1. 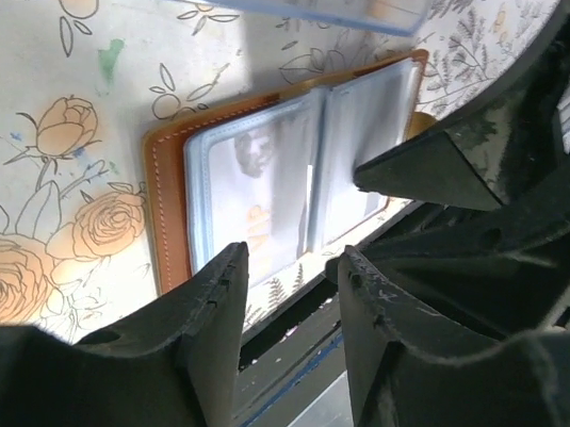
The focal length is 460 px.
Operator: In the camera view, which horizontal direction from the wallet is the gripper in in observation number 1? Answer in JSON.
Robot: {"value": "right"}
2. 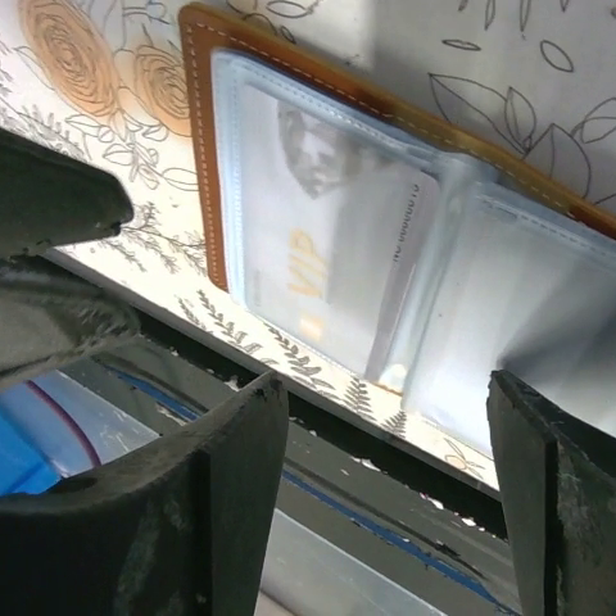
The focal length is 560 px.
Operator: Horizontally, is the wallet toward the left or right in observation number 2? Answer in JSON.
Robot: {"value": "right"}
